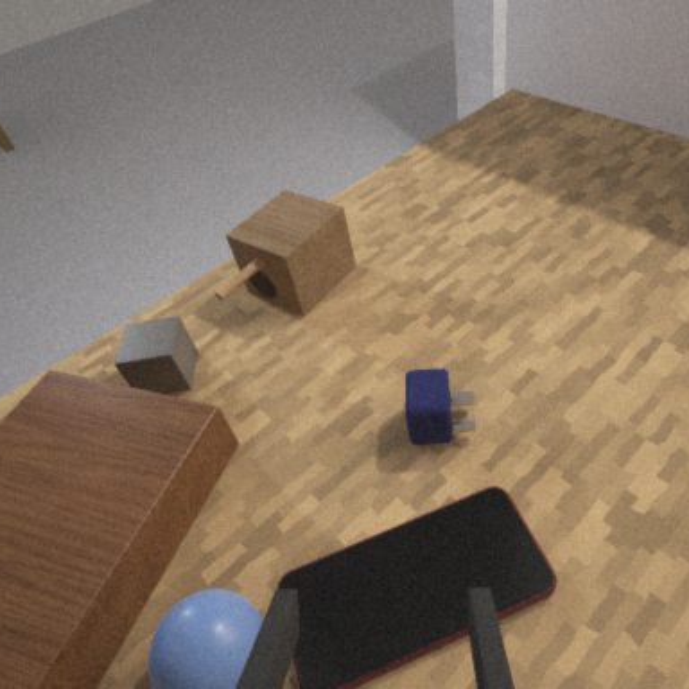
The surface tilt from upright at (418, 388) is 89 degrees.
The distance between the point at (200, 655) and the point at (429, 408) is 181 mm.
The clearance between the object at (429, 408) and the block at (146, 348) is 174 mm.
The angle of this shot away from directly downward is 45 degrees.
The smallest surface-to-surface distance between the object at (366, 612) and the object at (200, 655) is 13 mm.
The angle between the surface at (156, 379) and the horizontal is 90 degrees.
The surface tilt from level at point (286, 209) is 0 degrees.
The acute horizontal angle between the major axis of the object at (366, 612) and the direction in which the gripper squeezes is 21 degrees.
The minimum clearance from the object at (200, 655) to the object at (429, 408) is 137 mm.
